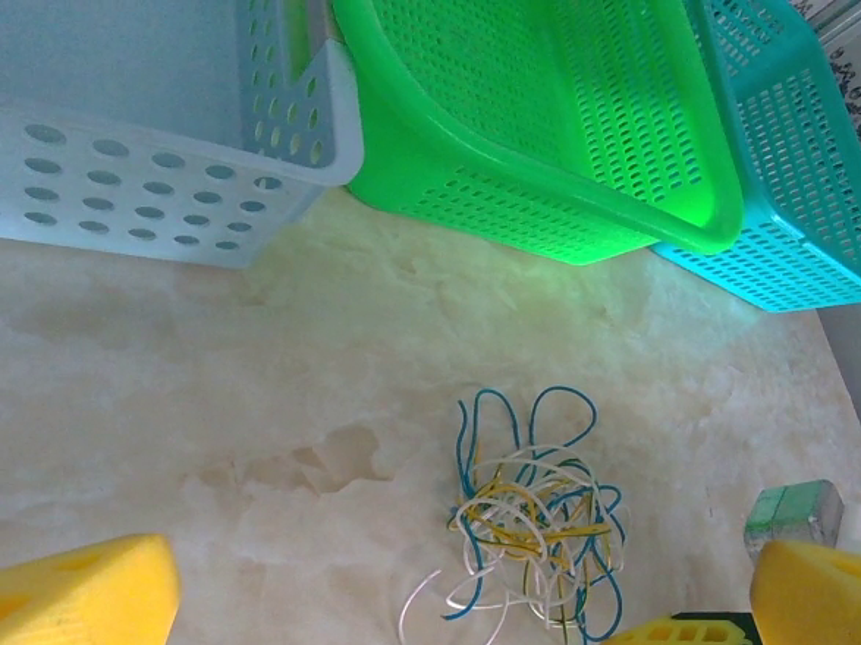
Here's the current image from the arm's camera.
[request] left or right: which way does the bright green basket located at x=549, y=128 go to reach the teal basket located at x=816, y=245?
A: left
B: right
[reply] B
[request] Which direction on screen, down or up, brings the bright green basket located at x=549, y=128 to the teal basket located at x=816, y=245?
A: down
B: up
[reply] A
